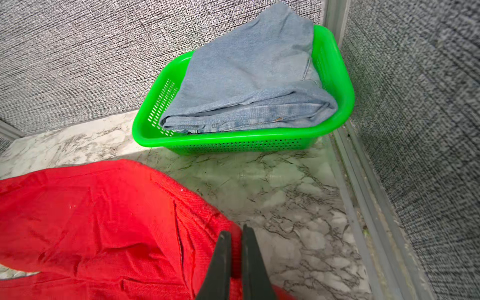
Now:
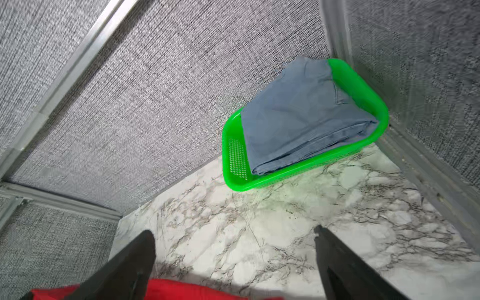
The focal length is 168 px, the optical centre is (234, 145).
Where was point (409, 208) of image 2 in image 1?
[329, 232]
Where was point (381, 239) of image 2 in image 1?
[282, 259]
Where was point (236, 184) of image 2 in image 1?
[142, 135]
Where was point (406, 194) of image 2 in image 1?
[332, 214]
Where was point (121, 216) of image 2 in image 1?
[21, 136]
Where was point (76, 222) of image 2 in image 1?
out of view
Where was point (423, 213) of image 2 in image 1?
[340, 244]
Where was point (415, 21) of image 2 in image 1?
out of view
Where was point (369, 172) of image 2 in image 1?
[304, 176]
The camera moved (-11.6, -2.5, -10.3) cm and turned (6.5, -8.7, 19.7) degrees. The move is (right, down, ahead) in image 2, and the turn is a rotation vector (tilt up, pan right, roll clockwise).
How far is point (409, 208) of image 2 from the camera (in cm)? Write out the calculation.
Same point in image 1: (329, 232)
Lens distortion: small, but non-square pixels can throw off triangulation
Estimated depth ≈ 29.7 cm
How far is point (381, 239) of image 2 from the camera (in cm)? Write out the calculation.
Same point in image 1: (282, 259)
Lens distortion: small, but non-square pixels can throw off triangulation
Estimated depth ≈ 29.9 cm
